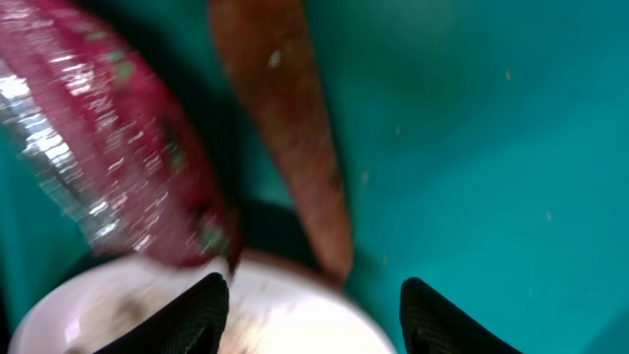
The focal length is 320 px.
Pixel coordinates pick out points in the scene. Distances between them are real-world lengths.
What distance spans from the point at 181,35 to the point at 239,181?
5.4 centimetres

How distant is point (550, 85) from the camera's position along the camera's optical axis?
11.2cm

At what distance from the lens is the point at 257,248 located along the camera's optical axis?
0.139 m

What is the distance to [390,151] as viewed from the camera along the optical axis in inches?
4.80

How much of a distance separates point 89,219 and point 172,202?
5.1 centimetres

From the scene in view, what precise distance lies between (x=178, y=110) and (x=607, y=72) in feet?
0.471

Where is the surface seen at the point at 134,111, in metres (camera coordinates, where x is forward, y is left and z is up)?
(0.087, 0.050, 0.018)

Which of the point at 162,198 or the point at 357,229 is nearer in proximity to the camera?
the point at 162,198

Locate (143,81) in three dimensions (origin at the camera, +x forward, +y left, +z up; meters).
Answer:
(0.085, 0.046, 0.026)

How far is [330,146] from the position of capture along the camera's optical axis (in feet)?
0.344

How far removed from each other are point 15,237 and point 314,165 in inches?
4.93

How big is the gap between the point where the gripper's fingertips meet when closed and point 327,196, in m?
0.032

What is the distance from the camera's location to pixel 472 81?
111 millimetres

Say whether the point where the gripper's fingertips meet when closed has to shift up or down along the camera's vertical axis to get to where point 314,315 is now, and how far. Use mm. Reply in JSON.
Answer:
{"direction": "down", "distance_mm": 30}

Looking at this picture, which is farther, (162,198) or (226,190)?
(226,190)

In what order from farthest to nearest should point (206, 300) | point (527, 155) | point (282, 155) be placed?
1. point (527, 155)
2. point (282, 155)
3. point (206, 300)

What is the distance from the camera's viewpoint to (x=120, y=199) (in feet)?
0.322

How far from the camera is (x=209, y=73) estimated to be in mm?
106

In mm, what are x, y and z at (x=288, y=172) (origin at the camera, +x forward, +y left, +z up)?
(105, 9, 2)

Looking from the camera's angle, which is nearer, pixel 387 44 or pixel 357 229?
pixel 387 44

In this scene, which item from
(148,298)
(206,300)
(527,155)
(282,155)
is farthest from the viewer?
(148,298)

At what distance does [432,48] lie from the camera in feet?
0.348

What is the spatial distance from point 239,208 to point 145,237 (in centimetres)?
3.7

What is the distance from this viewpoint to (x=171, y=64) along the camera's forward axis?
10.5cm

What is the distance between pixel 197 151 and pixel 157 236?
0.031 metres

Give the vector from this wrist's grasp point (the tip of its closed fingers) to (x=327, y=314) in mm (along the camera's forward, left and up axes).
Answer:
(50, -7, -28)

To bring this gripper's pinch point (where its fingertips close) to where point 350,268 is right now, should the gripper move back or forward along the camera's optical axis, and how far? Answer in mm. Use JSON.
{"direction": "forward", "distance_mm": 38}
